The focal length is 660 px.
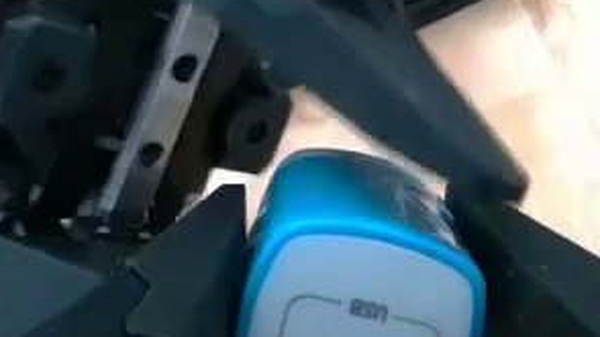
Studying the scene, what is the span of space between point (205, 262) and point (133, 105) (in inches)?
2.87

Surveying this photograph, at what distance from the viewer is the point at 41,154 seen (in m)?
0.134

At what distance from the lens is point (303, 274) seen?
7.4 cm

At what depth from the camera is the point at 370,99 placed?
8.0 cm

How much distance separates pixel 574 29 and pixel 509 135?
79 mm

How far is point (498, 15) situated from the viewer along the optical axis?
39.4 centimetres

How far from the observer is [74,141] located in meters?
0.137

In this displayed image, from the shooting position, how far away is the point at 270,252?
7.4cm

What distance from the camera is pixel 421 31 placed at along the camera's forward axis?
42.7 centimetres

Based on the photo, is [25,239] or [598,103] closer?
[25,239]

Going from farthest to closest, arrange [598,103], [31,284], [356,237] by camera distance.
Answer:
[598,103] → [31,284] → [356,237]

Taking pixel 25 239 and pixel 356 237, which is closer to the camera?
pixel 356 237

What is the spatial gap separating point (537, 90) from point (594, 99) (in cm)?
3.1

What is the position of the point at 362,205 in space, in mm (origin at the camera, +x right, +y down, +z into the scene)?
(7, 4, 79)

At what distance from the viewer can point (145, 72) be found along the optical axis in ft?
0.457

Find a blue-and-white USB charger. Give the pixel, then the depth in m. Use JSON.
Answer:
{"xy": [360, 274], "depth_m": 0.074}

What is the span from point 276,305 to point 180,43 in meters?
0.078

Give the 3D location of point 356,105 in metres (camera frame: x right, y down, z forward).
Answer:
(0.007, -0.008, 0.082)
